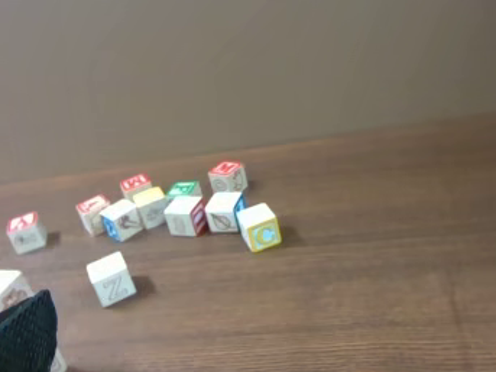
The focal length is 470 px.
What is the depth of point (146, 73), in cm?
61.3
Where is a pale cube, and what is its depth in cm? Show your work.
Pixel: (28, 235)
Opposite edges: (21, 215), (32, 250)
Size in pixels = √((32 - 21)² + (250 - 215)²) = 37 px
True size ≈ 3.9 cm
Depth = focal length × true size / size in pixels = 470 × 3.9 / 37 = 49.5 cm
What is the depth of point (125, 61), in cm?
60.8
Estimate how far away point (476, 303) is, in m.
0.333
